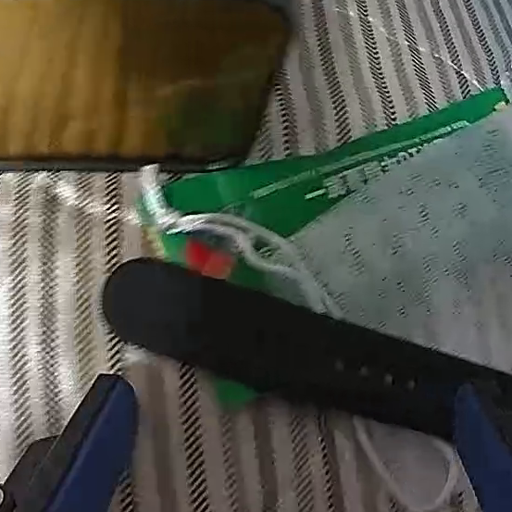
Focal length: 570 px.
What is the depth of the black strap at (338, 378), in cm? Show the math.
Physical size ≈ 2.0 cm
Edges: (330, 407), (353, 325)
Apparent size = √((353 − 330)² + (407 − 325)²) = 85 px
Depth = focal length × physical size / apparent size = 570 × 2.0 / 85 = 13.4 cm
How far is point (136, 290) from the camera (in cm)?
12.5
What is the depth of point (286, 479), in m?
0.122
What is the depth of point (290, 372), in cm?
12.3
